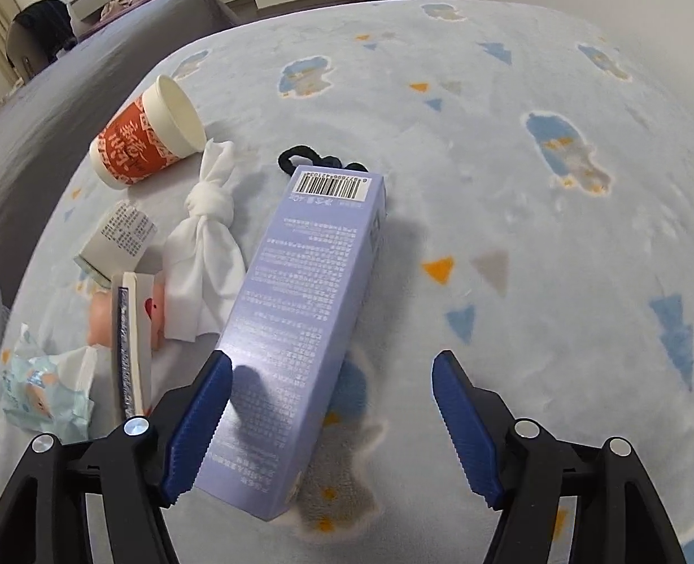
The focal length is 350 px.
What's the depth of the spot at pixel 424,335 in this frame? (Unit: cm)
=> roughly 15.3 cm
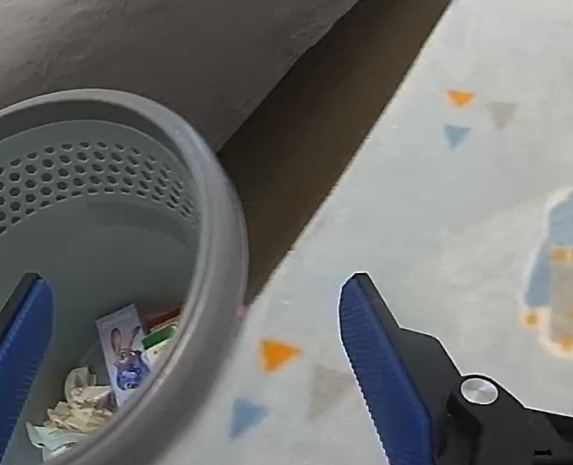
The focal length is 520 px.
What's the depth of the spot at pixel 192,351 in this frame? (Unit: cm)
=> roughly 20.3 cm
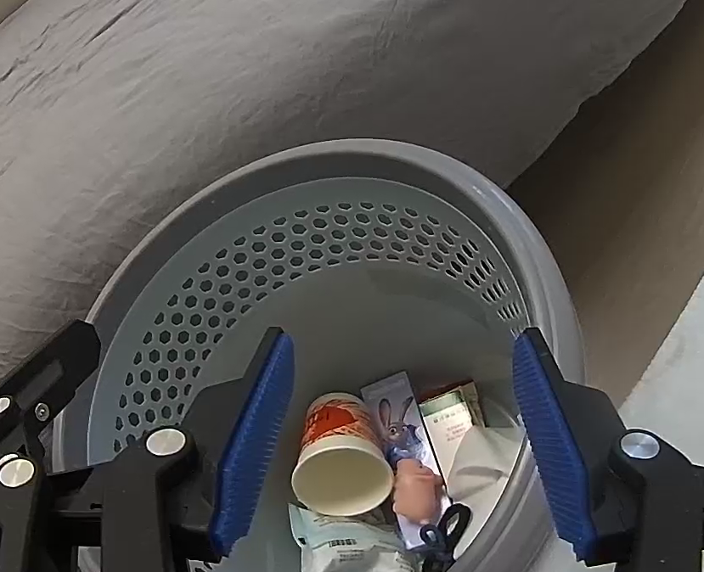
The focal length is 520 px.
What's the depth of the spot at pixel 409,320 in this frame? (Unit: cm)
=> roughly 37.9 cm
